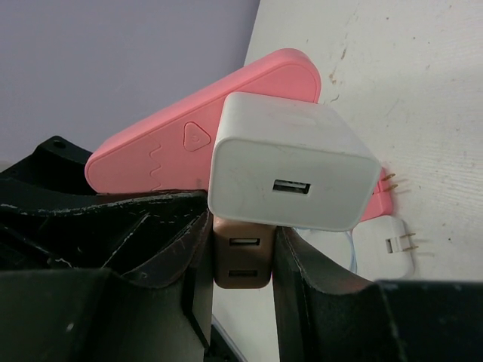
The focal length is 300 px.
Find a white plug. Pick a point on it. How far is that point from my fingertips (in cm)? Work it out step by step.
Where the fingertips would meet: pixel (244, 221), depth ≈ 14.9 cm
White plug: pixel (290, 166), depth ≈ 9.2 cm
Ahead = object depth - fingertip depth = 9.2 - 14.9 = -5.7 cm
Right of the fingertips ≈ 1.5 cm
Down from the fingertips ≈ -2.4 cm
Distance = √(ahead² + right² + down²) = √((-5.7)² + 1.5² + (-2.4)²) = 6.4 cm
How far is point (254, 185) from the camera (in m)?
0.095
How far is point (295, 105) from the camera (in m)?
0.125
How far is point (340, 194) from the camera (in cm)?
9.7
